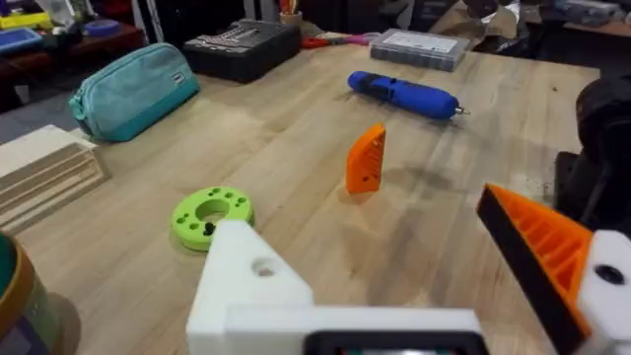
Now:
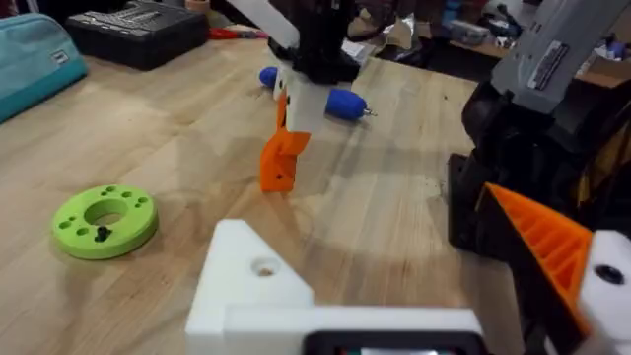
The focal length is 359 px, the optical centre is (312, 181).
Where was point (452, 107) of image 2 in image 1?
[562, 100]
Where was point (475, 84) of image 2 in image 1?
[596, 70]
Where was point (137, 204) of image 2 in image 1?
[237, 204]
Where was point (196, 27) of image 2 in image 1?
[290, 39]
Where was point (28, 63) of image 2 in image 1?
[154, 85]
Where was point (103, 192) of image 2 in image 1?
[209, 193]
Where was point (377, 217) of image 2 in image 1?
[468, 220]
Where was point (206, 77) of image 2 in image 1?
[298, 85]
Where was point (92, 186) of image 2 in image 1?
[201, 188]
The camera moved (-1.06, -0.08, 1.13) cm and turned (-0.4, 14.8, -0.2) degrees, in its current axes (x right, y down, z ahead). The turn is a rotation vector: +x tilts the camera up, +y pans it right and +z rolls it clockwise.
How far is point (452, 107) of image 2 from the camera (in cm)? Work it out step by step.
Match in image 1: (562, 100)
Lens distortion: small
Corrected for the turn = (562, 100) rotated by (0.4, -14.8, 0.2) degrees = (444, 108)
Shift in x = 444 - 452 = -8 px, too small to triangulate
Depth by eye ~ 72.2 cm
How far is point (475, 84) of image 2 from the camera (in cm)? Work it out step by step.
Match in image 1: (596, 70)
Lens distortion: small
Corrected for the turn = (596, 70) rotated by (0.4, -14.8, 0.2) degrees = (469, 84)
Shift in x = 469 - 475 = -6 px, too small to triangulate
Depth by eye ~ 85.6 cm
